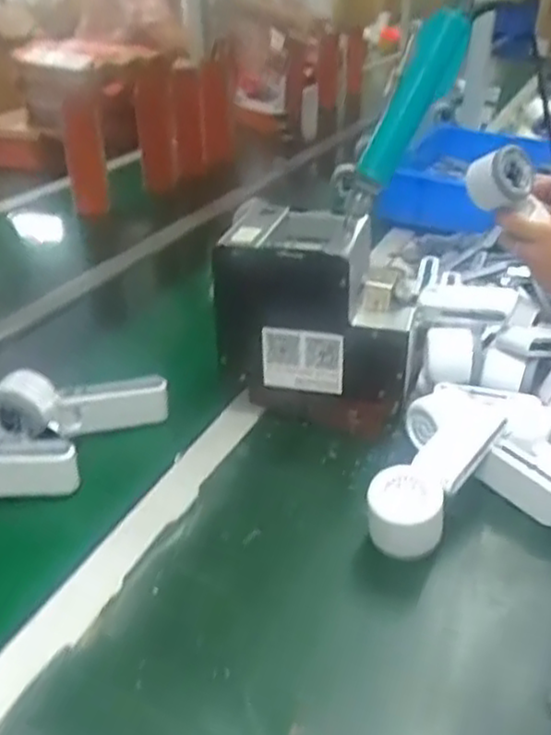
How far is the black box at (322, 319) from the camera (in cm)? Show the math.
Endpoints: (314, 209), (316, 423)
Real size: about 20.9 cm
Apparent size = sqrt((316 - 314)^2 + (423 - 209)^2) = 214 px
Focal length: about 730 px
Depth = focal length * real size / apparent size = 730 * 20.9 / 214 = 71.3 cm
